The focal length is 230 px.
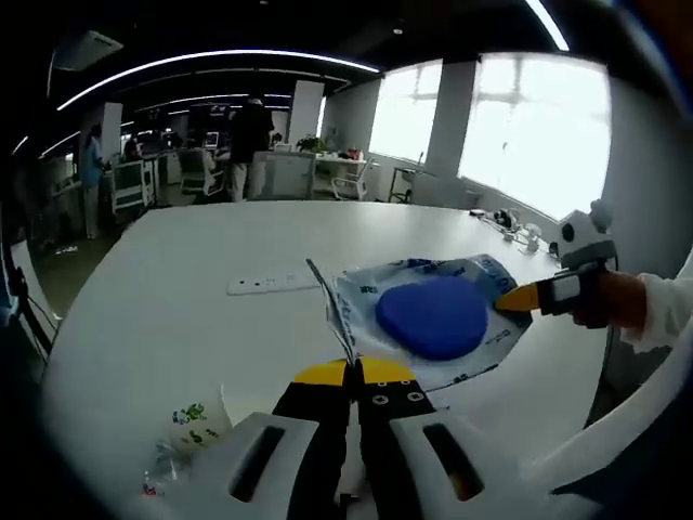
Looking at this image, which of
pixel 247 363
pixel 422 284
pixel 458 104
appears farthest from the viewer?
pixel 458 104

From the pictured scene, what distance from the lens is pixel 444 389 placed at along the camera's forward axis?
0.280m

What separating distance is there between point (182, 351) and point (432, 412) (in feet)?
1.153

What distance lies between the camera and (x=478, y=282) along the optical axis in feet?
0.688

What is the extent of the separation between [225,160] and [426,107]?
2.914 metres

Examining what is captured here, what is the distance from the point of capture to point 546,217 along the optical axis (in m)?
1.576

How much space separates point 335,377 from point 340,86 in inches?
254.27

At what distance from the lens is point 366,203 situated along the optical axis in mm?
1090

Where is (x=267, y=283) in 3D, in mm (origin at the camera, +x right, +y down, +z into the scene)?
(-174, 51, 438)

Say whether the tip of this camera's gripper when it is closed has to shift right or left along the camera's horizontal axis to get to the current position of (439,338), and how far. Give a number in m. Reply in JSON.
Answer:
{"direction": "right", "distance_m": 0.069}

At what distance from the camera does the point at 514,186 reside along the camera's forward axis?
1868mm

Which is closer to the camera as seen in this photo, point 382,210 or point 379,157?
point 382,210

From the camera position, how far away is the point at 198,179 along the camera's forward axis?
6.774ft

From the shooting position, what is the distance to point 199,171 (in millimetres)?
2018

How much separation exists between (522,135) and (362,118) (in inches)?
140.61

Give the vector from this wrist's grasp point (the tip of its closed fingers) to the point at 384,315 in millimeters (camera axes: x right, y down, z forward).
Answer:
(27, -5, 51)

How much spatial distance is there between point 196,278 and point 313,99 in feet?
19.156

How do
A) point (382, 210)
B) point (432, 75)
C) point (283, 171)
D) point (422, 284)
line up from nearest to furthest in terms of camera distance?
point (422, 284) → point (382, 210) → point (283, 171) → point (432, 75)

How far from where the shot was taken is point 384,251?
0.649m

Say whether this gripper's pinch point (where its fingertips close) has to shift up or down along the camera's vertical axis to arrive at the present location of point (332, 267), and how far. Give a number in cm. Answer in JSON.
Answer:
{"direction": "up", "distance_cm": 2.9}

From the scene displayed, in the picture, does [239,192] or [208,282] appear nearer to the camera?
[208,282]

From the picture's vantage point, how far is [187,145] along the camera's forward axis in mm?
1860

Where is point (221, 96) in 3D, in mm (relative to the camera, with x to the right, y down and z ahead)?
(-3383, -4098, 3999)

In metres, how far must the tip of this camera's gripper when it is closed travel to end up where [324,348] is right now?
0.224

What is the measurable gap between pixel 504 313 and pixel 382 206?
95.4 centimetres

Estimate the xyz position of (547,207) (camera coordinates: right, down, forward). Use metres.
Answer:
(1.855, -0.485, 1.572)

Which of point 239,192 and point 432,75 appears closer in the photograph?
point 239,192
